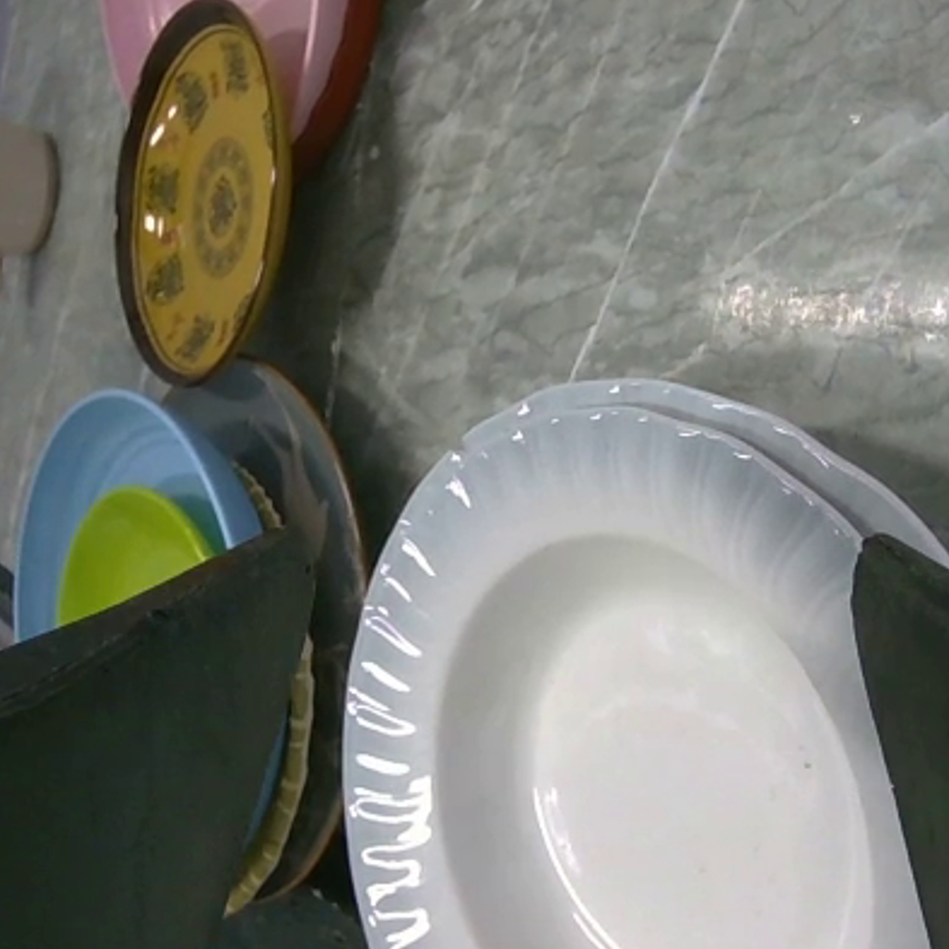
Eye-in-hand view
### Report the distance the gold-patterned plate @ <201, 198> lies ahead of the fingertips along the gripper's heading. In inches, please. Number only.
9.8

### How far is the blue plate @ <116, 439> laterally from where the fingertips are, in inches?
left: 7.9

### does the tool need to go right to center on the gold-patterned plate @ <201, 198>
No.

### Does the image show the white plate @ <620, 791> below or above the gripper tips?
Below.

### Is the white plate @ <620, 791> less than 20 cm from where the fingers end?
Yes.

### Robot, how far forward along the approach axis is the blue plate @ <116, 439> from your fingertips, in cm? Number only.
16.5

